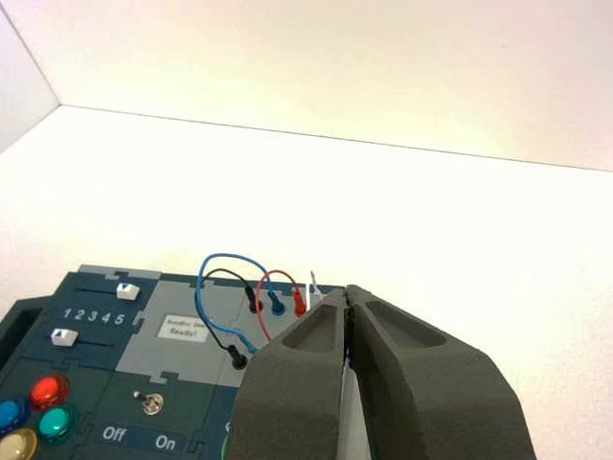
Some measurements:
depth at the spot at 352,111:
63.7 centimeters.
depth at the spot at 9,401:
35.5 centimeters.
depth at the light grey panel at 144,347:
38.3 centimeters.
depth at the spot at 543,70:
49.5 centimeters.
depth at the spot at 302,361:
8.2 centimeters.
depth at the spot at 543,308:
44.3 centimeters.
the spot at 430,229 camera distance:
53.5 centimeters.
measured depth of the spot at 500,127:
56.9 centimeters.
